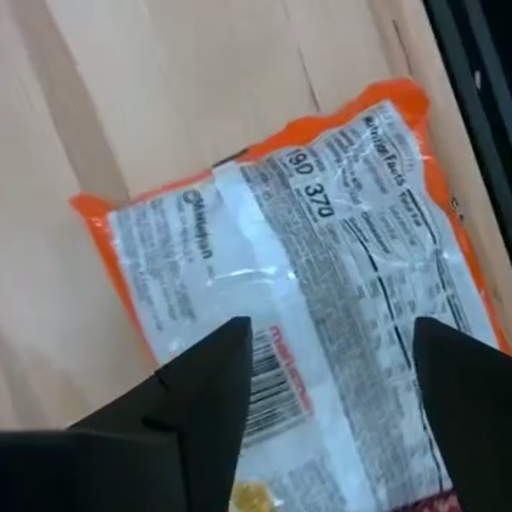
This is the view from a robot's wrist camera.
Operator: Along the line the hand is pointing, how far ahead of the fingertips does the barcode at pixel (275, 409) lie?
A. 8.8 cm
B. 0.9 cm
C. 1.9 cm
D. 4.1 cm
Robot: C. 1.9 cm
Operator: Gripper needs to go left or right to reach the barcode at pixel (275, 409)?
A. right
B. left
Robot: B. left
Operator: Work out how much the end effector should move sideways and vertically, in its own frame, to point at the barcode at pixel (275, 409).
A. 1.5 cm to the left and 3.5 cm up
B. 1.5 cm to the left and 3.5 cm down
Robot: B. 1.5 cm to the left and 3.5 cm down
